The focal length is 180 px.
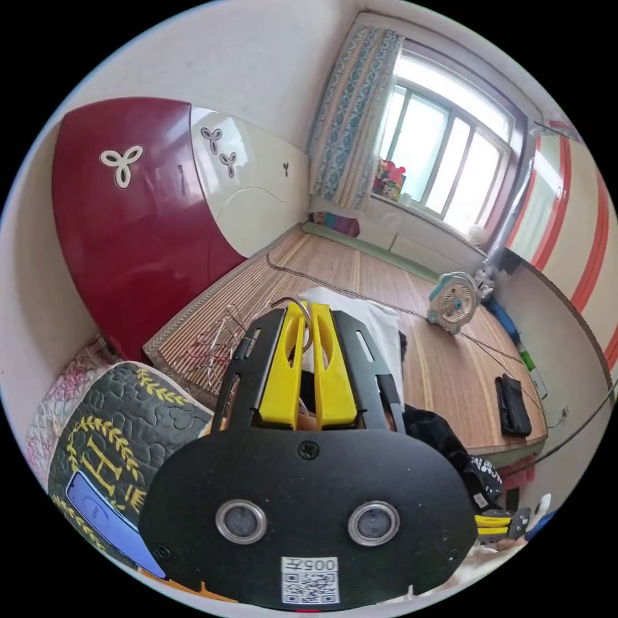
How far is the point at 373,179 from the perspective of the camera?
1.48m

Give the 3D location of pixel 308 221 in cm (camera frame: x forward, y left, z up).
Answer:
(185.7, 2.5, 99.4)

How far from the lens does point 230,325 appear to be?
613 mm

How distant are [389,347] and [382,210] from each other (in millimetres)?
1778

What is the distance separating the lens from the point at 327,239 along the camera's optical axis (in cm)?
165.7

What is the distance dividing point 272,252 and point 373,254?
1047 millimetres

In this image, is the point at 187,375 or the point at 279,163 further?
the point at 279,163

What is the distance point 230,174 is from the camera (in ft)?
1.74

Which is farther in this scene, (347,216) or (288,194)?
(347,216)

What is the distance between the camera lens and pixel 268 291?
0.84 meters

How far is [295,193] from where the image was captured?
127.7 cm

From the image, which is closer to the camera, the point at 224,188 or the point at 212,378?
the point at 212,378

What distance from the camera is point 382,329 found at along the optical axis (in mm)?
537

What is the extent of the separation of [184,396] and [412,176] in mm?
2629

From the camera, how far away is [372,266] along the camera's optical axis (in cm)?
143.3

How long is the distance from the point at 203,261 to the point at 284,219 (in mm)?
846

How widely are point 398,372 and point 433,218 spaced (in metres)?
2.09

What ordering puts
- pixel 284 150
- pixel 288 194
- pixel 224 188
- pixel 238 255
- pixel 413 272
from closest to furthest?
pixel 224 188
pixel 238 255
pixel 284 150
pixel 288 194
pixel 413 272

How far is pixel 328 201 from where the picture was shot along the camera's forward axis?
5.691 ft

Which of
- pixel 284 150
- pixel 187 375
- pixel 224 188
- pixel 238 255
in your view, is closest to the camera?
pixel 187 375

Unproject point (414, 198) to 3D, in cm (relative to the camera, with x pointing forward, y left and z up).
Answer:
(173.3, -125.4, 137.4)

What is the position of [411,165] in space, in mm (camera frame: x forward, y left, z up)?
(1507, -1175, 1720)

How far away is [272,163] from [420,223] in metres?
1.69
